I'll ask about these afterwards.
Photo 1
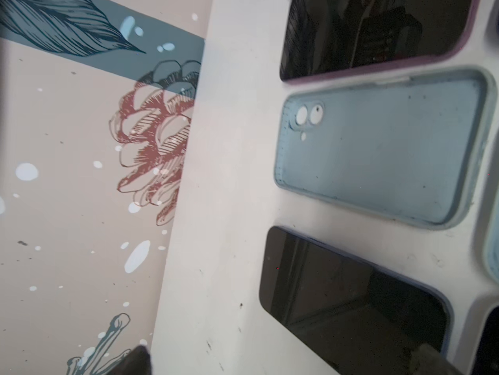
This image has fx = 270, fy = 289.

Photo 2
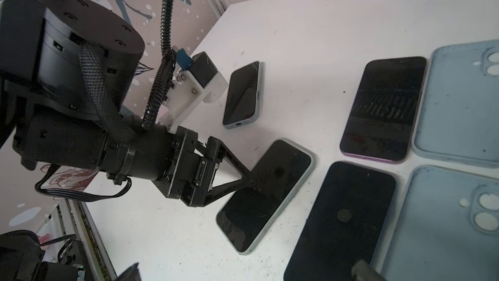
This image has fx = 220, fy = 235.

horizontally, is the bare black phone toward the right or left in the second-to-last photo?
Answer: right
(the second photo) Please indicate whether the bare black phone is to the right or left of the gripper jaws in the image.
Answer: right
